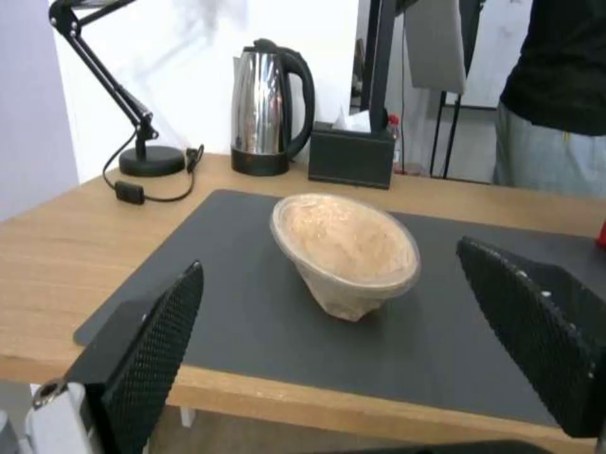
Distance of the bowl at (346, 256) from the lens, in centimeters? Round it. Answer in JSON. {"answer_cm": 40}
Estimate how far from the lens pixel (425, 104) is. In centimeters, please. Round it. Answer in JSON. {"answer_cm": 284}
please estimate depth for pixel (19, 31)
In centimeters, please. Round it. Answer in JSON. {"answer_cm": 75}
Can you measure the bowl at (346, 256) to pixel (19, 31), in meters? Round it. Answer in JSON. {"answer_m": 0.91}
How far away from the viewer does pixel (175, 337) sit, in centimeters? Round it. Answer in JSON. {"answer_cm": 10}
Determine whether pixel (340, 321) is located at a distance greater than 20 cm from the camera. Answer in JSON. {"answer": true}
